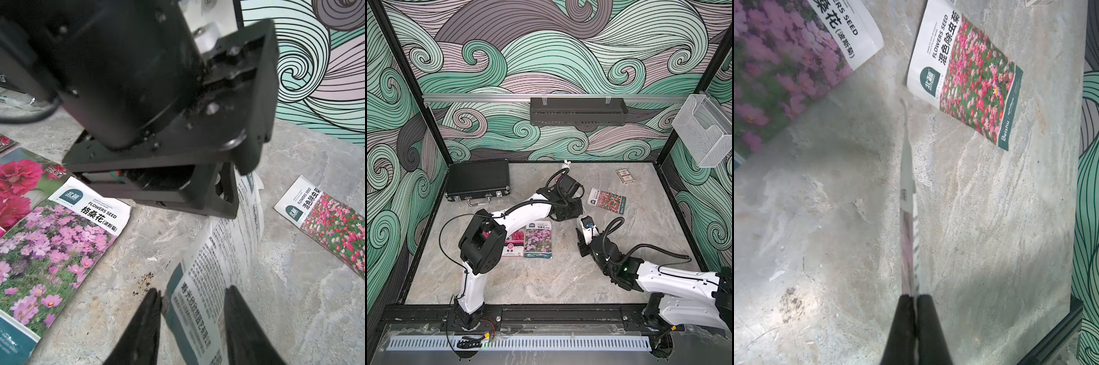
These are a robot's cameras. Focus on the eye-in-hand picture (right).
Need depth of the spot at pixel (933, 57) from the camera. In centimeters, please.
21.5
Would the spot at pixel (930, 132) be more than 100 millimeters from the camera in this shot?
Yes
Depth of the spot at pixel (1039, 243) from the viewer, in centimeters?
37.1
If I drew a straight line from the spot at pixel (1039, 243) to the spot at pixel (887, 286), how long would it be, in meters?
0.299
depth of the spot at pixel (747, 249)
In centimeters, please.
14.6
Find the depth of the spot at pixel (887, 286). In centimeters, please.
20.9
